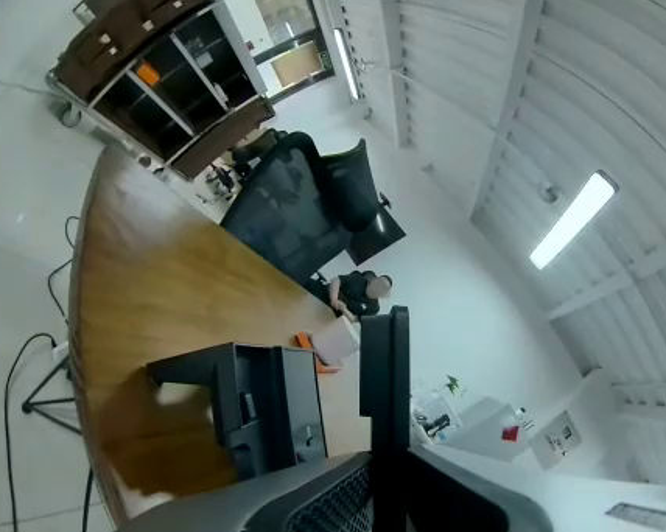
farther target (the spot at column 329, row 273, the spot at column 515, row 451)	The spot at column 329, row 273.
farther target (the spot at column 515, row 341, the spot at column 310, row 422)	The spot at column 515, row 341.
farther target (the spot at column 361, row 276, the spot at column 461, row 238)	The spot at column 461, row 238.
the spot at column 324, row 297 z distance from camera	6.7 ft.
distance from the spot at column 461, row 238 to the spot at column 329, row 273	5.3 ft.
